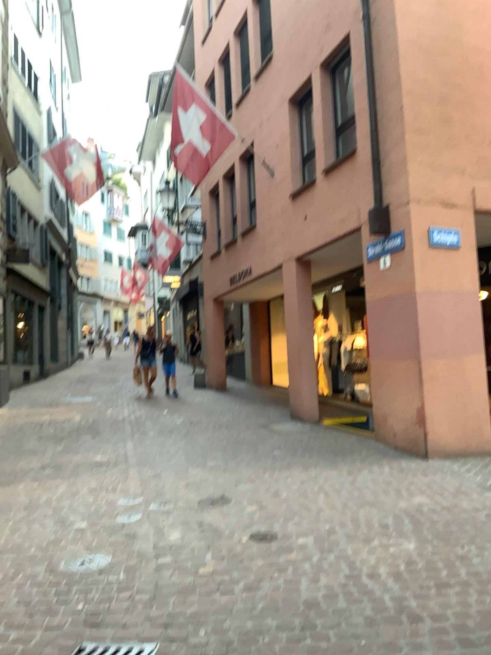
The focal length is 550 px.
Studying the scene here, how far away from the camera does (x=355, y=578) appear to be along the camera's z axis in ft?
9.90

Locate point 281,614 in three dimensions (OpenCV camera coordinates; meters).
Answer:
(0.18, 1.42, 2.65)

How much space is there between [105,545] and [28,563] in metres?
0.54

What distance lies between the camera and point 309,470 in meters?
4.84

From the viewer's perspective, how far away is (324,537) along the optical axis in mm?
3668

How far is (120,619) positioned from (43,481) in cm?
254

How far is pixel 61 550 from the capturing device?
3635mm

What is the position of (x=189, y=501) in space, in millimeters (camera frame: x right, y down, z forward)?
(-444, 1457, 4410)

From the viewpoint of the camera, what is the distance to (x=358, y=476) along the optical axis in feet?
15.1

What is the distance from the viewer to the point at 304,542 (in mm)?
3607

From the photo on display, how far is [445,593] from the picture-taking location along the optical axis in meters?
2.82

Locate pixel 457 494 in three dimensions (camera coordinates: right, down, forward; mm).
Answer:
(1581, 1284, 4059)

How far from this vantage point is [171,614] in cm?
269

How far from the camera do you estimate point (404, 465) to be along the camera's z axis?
4758mm
